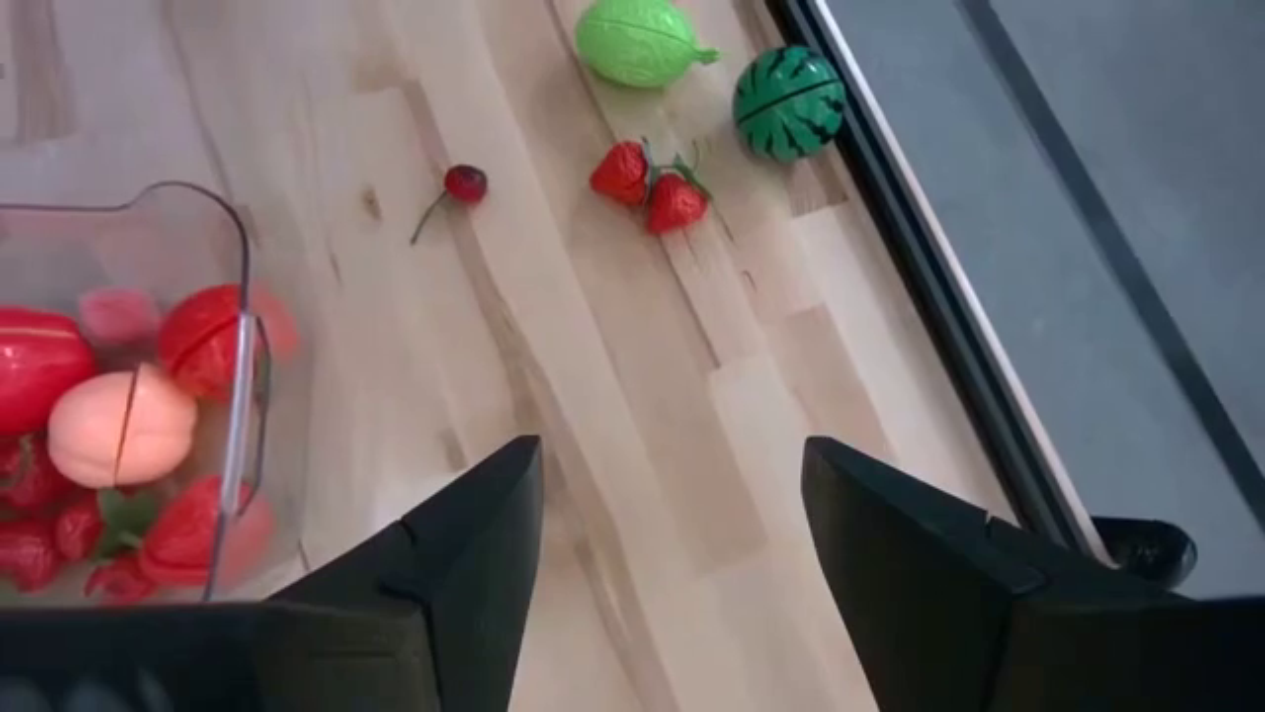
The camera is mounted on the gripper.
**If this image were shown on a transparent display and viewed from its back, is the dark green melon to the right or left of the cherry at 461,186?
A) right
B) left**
B

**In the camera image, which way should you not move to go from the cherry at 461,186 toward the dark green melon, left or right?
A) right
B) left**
B

